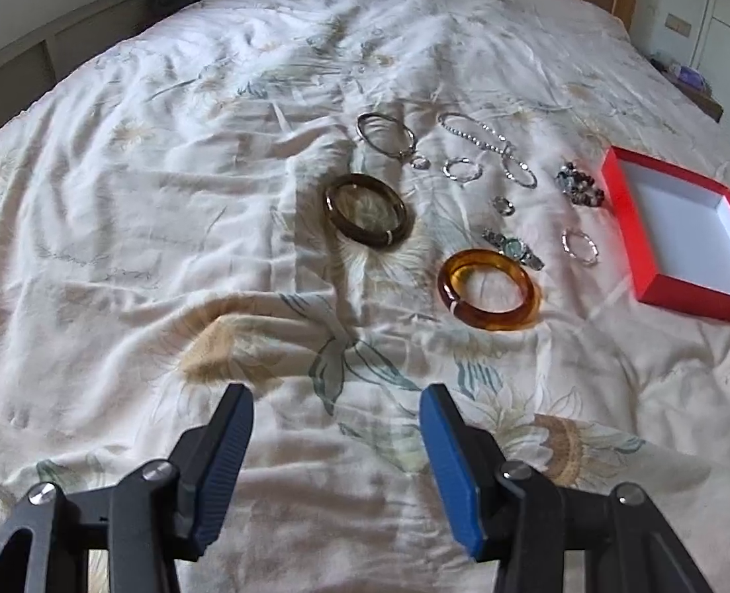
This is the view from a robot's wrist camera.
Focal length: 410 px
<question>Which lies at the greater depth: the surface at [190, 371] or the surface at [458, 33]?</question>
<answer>The surface at [458, 33]</answer>
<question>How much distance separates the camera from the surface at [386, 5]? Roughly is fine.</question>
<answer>0.89 metres</answer>
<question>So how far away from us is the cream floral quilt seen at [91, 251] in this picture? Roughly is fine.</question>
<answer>0.28 metres</answer>
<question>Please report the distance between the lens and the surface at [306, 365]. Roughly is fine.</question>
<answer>0.23 metres</answer>
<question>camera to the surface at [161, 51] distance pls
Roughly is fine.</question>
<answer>0.65 metres</answer>
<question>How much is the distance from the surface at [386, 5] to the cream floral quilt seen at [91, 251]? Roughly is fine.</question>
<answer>1.01 metres</answer>
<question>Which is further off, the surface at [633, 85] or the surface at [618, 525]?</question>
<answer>The surface at [633, 85]</answer>
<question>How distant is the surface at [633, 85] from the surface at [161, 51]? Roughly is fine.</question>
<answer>1.06 metres</answer>
